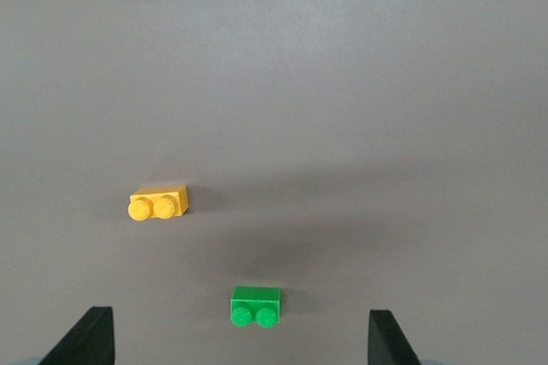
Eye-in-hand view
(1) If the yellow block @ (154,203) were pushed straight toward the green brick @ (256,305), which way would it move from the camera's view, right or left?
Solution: Right
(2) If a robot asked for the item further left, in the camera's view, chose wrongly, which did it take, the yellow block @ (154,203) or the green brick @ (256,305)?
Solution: The green brick
